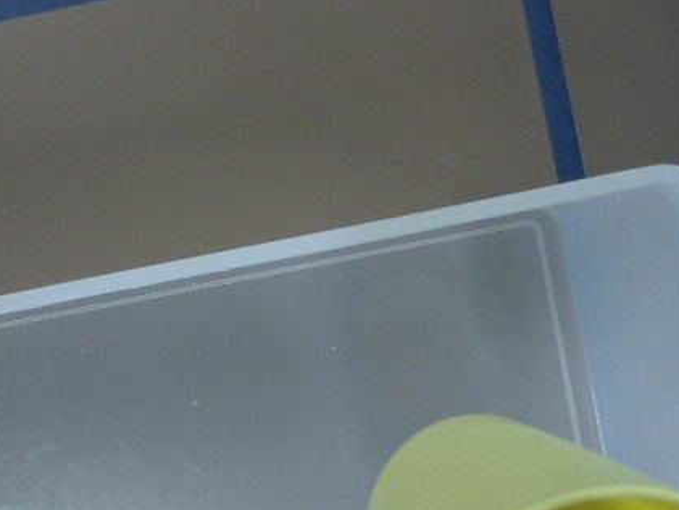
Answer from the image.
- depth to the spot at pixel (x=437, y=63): 0.28 m
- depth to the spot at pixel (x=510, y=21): 0.28 m
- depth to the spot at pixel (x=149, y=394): 0.29 m
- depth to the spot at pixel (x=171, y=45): 0.28 m
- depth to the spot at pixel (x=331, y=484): 0.29 m
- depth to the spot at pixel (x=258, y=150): 0.29 m
